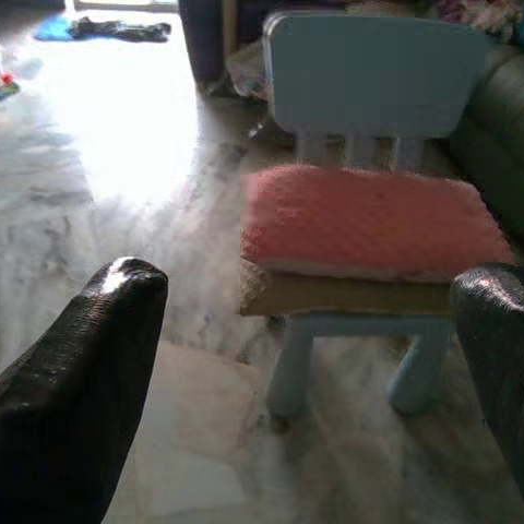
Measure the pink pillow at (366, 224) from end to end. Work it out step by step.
Real size ~ 40.9 cm
Opposite edges: (244, 215), (501, 234)
Size in pixels = sqrt((501 - 244)**2 + (234 - 215)**2) = 258 px
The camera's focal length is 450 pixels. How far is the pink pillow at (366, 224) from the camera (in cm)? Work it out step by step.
Depth = focal length * real size / size in pixels = 450 * 40.9 / 258 = 71.3 cm
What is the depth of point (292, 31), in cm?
70.6
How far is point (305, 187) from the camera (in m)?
0.726
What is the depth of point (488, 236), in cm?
70.0
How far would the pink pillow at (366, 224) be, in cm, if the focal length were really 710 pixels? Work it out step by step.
Depth = focal length * real size / size in pixels = 710 * 40.9 / 258 = 112.6 cm
